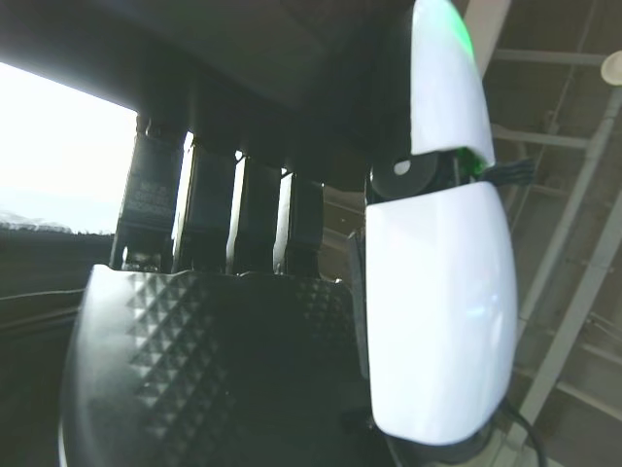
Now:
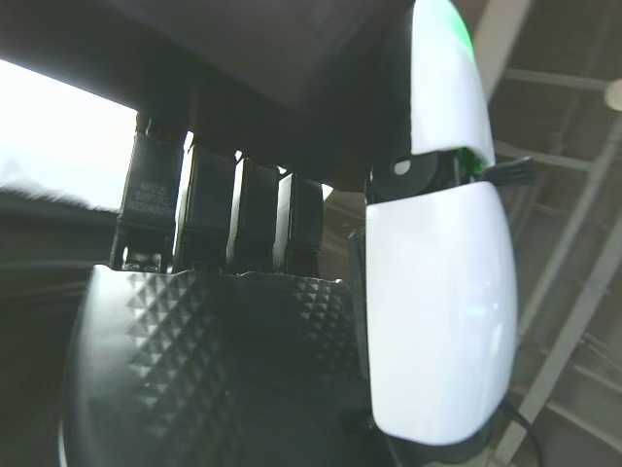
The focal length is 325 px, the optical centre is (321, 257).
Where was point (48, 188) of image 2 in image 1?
[29, 218]
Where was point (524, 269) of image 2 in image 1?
[526, 251]
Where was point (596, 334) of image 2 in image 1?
[602, 312]
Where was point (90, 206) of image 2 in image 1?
[73, 231]
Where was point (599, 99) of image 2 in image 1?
[595, 75]
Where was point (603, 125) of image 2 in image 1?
[599, 101]
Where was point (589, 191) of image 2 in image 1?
[588, 168]
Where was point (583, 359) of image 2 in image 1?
[591, 338]
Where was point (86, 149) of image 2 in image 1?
[61, 177]
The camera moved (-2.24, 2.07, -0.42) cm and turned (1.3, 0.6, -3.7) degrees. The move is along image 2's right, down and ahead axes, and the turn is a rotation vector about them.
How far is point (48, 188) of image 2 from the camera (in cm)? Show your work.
In image 1: (29, 218)
Lens distortion: too large to triangulate
Estimated depth ~ 34.9 cm
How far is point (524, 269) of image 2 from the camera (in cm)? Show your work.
In image 1: (526, 251)
Lens distortion: small
With the camera's turn undone = (526, 251) rotated by (-1.3, -0.6, 3.7) degrees = (521, 271)
Shift in x = 521 - 524 = -3 px, too small to triangulate
Estimated depth ~ 212.7 cm
